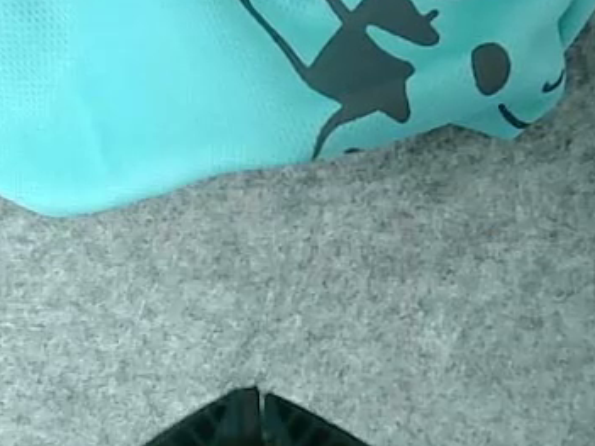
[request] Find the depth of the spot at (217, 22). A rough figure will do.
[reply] 6 in
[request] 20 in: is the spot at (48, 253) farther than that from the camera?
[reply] no
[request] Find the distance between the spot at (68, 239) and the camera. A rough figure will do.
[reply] 8 in
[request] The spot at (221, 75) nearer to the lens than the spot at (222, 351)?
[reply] yes
